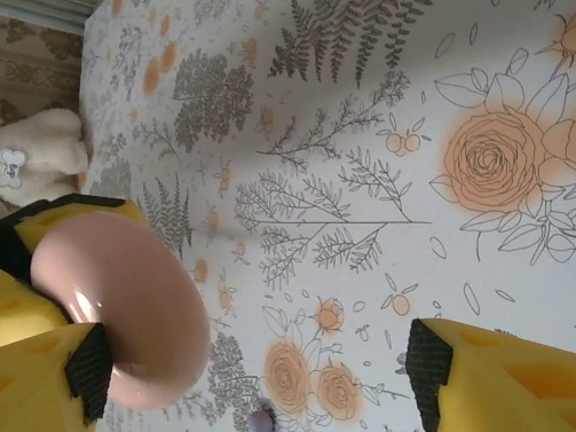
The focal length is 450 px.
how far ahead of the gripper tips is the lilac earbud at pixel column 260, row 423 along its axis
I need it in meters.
about 0.109 m

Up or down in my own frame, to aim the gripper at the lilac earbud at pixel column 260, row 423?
down

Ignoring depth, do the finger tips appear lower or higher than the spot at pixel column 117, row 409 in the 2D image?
higher

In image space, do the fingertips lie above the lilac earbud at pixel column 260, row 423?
yes

